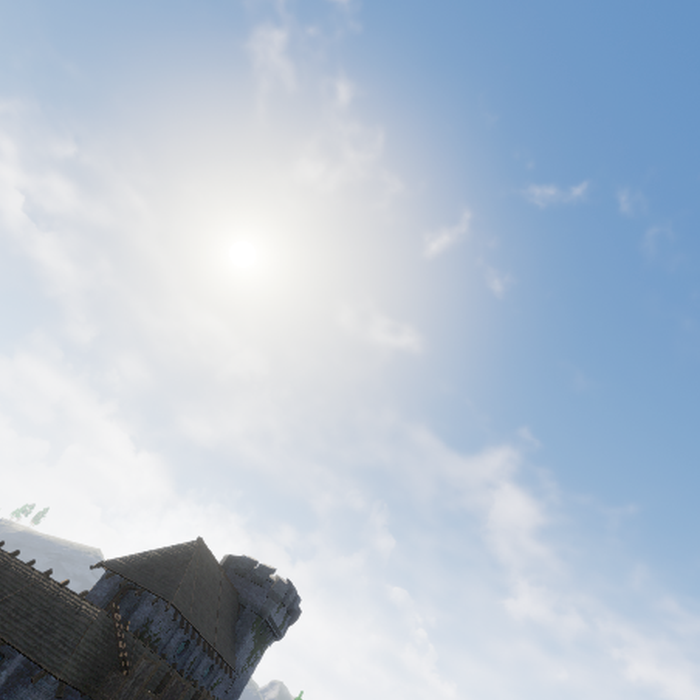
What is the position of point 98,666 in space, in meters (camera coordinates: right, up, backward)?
(-13.03, -16.95, -26.04)

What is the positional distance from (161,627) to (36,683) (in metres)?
11.8

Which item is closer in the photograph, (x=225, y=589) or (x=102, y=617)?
(x=102, y=617)

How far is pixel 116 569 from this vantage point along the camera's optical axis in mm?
36439

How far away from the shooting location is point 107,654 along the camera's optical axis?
88.7 ft

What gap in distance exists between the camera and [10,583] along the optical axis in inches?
1113

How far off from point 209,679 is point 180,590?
12213 millimetres

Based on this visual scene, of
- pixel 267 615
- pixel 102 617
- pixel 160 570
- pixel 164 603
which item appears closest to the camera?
pixel 102 617

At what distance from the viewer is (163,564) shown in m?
37.5

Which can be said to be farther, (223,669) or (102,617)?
(223,669)

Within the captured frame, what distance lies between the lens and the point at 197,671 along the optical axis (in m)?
39.2

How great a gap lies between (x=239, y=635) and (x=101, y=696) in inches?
947

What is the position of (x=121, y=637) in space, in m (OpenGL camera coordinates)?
(-12.56, -16.37, -27.65)

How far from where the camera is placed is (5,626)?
25.4 meters

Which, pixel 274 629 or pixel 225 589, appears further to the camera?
pixel 274 629

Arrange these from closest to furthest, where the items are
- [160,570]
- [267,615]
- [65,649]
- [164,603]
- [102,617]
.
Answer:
[65,649] < [102,617] < [164,603] < [160,570] < [267,615]

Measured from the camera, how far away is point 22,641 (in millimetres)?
24604

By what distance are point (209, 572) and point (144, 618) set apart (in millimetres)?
8556

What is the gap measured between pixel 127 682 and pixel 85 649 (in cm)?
278

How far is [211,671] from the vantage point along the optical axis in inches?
1637

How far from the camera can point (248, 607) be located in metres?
47.4

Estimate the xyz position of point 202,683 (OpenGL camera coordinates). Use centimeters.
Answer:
(-1205, -2820, -4060)

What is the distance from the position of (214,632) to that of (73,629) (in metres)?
17.9
